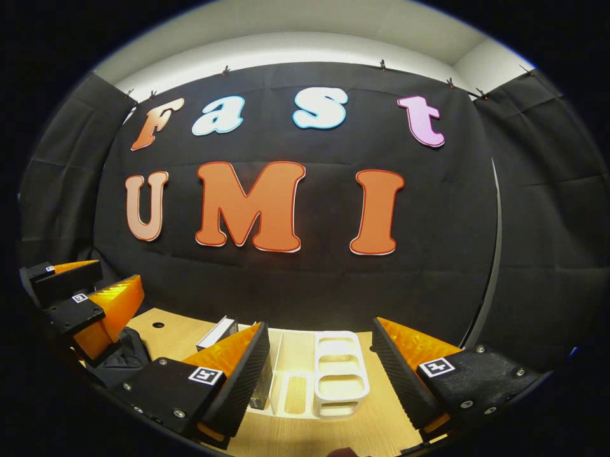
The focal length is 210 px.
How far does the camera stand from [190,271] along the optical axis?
0.650m

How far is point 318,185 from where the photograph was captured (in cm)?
59.2

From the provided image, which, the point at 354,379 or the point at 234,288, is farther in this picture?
the point at 234,288

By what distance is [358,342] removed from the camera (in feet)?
1.234

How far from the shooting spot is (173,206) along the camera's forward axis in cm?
62.1

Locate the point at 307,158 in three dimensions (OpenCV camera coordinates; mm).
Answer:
(8, -241, 587)

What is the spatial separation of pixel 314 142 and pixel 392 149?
0.829 ft

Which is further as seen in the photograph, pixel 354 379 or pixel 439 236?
pixel 439 236

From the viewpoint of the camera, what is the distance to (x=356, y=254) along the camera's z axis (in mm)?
610

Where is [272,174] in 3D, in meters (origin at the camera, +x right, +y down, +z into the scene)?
(-0.097, -0.183, 0.588)

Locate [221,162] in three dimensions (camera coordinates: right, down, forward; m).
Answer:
(-0.275, -0.245, 0.596)

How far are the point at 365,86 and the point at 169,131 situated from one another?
0.803 m

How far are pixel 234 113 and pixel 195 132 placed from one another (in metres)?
0.171

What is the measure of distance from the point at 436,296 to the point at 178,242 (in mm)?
984

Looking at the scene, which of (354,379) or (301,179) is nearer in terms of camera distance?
(354,379)

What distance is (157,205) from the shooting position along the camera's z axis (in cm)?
61.6

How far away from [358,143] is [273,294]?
628 mm

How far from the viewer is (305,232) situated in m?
0.611

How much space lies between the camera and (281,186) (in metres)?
0.590

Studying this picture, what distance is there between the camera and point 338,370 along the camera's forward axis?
1.000ft

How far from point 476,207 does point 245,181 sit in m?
0.848
